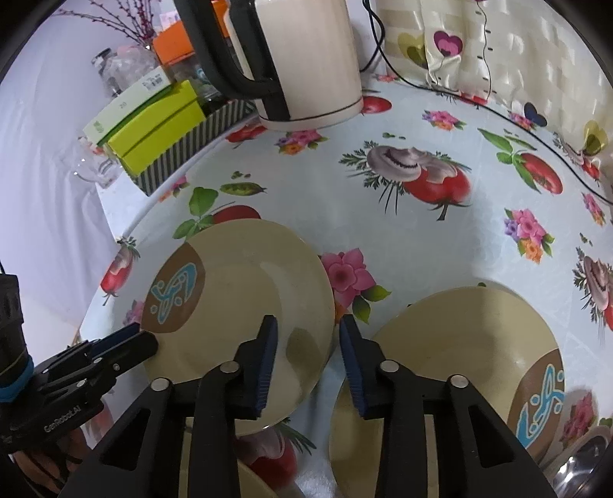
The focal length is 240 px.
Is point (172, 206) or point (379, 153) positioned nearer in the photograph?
point (379, 153)

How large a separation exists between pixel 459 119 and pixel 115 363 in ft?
1.363

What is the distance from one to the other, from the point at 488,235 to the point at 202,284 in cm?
21.8

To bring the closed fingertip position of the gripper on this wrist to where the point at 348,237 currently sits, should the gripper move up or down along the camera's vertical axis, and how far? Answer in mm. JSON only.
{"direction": "up", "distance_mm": 53}

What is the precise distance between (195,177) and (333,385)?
262 mm

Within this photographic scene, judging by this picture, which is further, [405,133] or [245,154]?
[245,154]

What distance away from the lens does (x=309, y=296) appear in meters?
0.132

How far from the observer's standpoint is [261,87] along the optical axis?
187 millimetres

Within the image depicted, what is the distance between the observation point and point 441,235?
14.7 centimetres

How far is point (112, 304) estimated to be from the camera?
194 millimetres

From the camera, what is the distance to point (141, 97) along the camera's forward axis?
0.666 ft

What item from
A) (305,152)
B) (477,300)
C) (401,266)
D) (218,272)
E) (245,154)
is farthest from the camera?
(245,154)

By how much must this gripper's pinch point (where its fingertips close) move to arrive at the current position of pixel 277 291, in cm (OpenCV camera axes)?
(-1.9, -1.7, 1.6)

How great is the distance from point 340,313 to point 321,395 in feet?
0.168

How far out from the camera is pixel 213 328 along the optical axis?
14.7cm

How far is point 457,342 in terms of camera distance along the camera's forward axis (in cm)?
10.5

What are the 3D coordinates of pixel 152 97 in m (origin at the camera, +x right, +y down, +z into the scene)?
(-0.212, -0.225, 0.215)

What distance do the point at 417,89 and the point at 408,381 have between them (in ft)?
1.298

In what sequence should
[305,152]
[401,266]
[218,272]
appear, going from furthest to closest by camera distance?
[305,152] → [218,272] → [401,266]

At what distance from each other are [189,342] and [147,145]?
0.294 metres

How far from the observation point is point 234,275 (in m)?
0.160

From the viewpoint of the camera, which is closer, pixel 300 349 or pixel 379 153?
pixel 300 349

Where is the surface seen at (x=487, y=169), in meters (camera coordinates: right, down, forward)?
(0.176, -0.088, 0.165)

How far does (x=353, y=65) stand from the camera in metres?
0.200

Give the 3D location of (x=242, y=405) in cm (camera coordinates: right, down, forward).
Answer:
(-2.0, 4.5, 6.2)

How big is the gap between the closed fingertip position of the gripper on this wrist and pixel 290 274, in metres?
0.033

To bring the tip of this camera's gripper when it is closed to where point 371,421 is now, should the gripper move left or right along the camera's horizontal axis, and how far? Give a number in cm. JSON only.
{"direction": "right", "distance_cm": 3.2}
